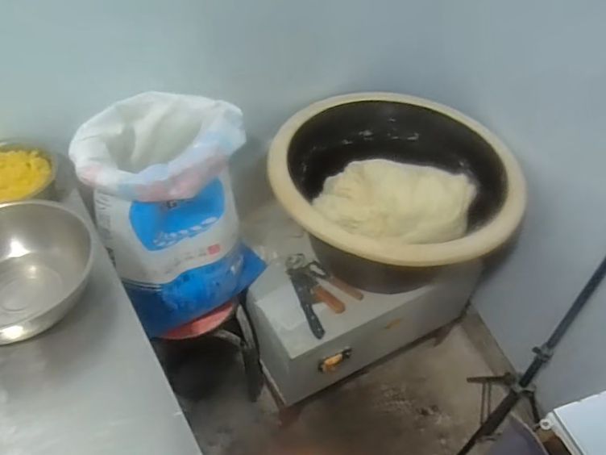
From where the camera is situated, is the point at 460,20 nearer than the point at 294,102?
Yes

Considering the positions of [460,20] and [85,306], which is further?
[460,20]

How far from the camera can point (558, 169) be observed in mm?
1113

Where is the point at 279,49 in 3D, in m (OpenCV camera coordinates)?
(-0.069, -0.516, 1.423)

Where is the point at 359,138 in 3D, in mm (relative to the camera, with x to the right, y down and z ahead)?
(169, -269, 1478)

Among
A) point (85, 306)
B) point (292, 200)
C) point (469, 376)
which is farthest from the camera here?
point (469, 376)

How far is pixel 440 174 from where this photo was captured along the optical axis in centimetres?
123.5

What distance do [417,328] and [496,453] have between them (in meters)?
0.696

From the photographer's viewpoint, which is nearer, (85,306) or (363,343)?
(85,306)

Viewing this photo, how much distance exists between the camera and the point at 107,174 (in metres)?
0.902

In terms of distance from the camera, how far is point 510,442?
31.90 inches

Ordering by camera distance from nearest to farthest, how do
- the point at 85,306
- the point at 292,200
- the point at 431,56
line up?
the point at 85,306, the point at 292,200, the point at 431,56

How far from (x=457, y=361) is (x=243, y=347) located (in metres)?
0.803

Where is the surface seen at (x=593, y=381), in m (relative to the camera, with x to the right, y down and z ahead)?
(0.743, 0.395, 1.253)

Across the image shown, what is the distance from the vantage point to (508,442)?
818mm

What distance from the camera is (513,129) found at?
118.3cm

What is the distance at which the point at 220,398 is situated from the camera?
4.910ft

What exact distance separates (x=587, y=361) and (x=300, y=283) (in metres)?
0.762

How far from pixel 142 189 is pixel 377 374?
1103 millimetres

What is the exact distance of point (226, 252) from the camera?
3.611 ft

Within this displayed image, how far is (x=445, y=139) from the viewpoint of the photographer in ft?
4.624

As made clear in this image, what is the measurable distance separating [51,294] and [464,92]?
41.00 inches

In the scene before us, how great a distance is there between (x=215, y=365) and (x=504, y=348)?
2.936 feet
